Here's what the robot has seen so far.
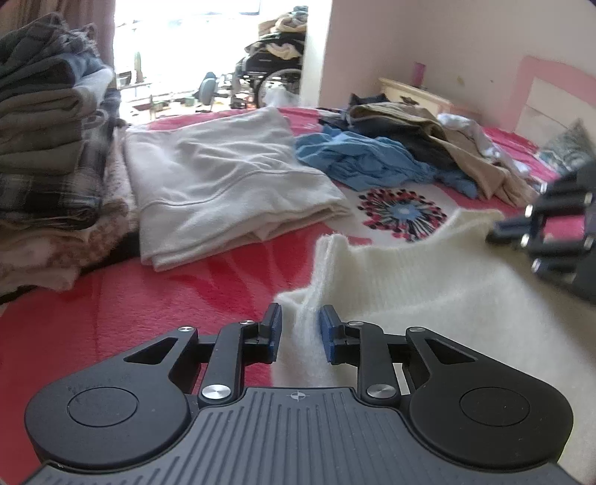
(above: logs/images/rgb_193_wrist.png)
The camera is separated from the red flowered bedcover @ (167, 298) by twenty centimetres.
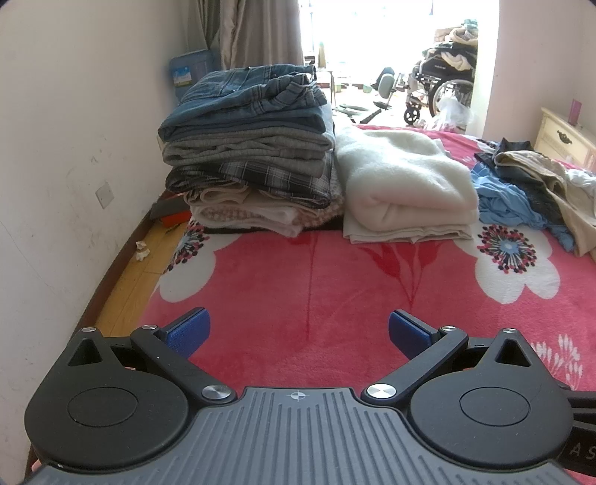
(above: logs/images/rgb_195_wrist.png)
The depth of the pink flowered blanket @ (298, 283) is thirty-eight centimetres.
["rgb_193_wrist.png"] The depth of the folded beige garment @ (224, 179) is thirty centimetres.
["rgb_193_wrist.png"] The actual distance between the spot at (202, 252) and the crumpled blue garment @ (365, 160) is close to twenty-seven centimetres.
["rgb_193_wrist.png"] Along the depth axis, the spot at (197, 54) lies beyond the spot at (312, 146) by one hundred ninety-one centimetres.
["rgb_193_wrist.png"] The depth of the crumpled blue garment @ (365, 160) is thirty-nine centimetres.
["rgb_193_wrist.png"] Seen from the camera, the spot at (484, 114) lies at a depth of one hundred twenty-nine centimetres.
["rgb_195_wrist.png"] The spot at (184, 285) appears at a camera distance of thirty-nine centimetres.
